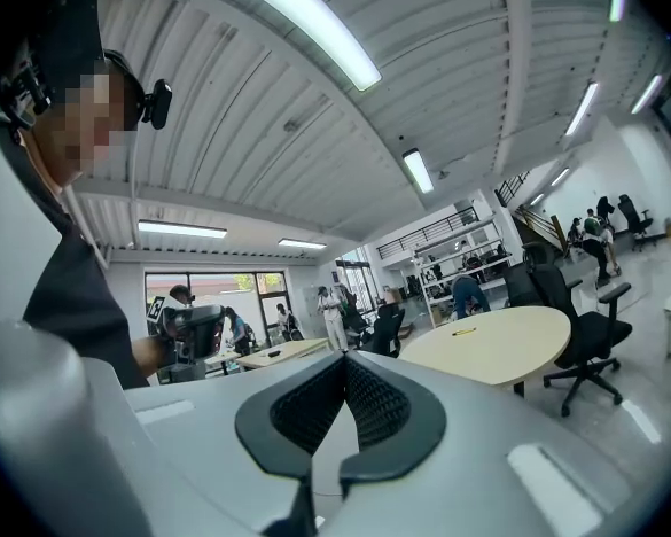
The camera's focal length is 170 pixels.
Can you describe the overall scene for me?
This is a wide, curved view of a bright indoor workspace with a white ribbed ceiling and long lights. Several people are standing or working around the room, among pale tables, black office chairs and a white shelving rack. A dark gripper is at the bottom, and a person with a blurred face is close by on the left.

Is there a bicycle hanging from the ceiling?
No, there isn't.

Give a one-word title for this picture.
Workshop

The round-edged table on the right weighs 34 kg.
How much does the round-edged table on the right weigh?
34 kg

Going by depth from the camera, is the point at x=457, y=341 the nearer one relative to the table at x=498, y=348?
Nope

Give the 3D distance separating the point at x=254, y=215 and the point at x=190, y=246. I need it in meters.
I'd say 1.74 meters.

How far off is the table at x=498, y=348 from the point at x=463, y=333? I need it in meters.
Around 0.37 meters.

